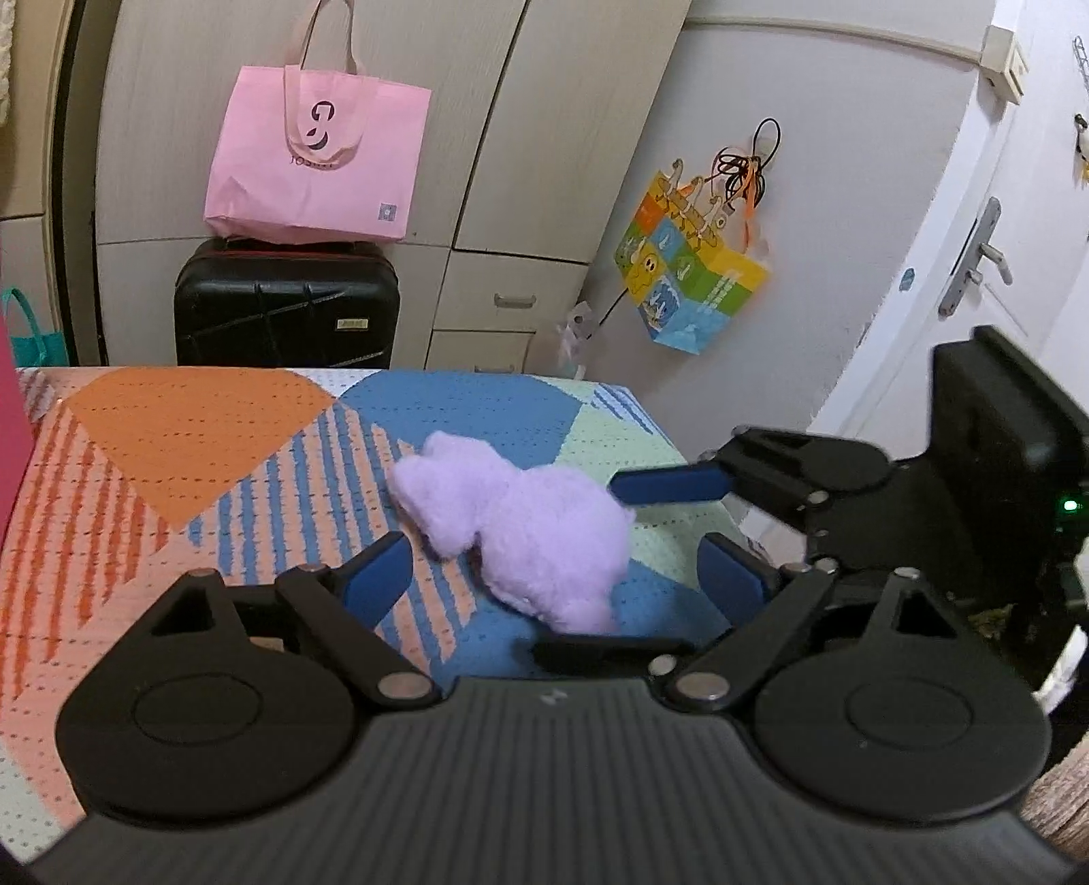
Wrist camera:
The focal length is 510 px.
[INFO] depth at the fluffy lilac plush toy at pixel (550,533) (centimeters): 18
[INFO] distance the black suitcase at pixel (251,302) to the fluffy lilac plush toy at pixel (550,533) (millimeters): 623
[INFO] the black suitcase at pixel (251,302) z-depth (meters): 0.60
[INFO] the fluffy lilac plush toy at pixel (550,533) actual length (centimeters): 10
